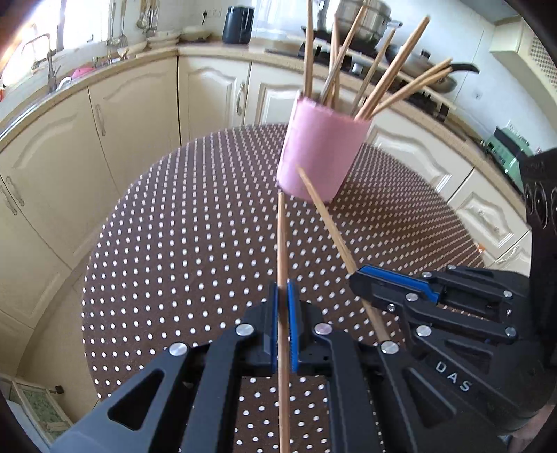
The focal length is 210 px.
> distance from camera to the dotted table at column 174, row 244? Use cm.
19.2 centimetres
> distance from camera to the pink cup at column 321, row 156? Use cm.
20.2 centimetres
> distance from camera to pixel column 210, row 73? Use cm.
67.1 centimetres
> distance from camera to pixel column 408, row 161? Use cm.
60.0 centimetres
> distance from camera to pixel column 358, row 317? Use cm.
18.2 centimetres
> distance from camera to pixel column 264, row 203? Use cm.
24.3 centimetres
